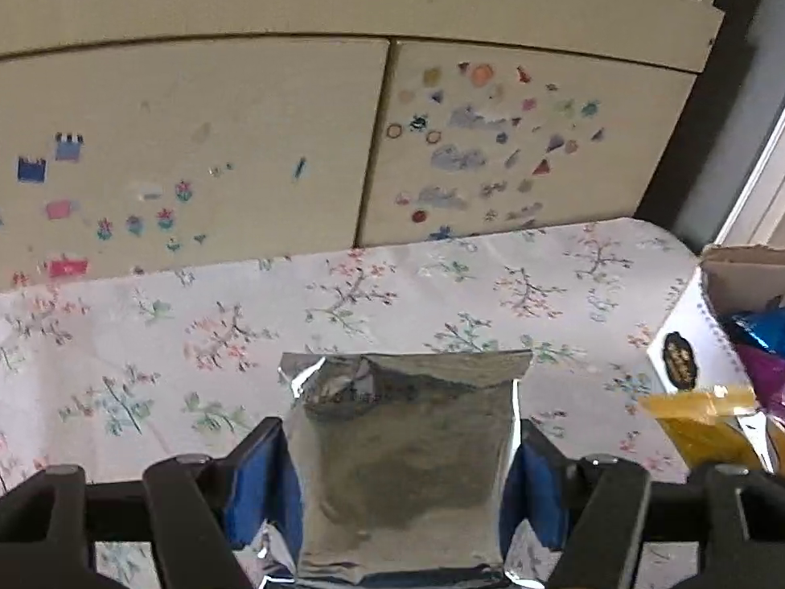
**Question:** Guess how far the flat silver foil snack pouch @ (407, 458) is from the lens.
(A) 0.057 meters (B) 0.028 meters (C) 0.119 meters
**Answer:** C

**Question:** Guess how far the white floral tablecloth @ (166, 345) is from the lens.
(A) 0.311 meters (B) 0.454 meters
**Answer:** A

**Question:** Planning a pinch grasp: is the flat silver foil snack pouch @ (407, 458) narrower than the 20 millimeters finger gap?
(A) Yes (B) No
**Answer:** B

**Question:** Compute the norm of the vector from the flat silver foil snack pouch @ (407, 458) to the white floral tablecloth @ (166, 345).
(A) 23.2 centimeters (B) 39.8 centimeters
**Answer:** A

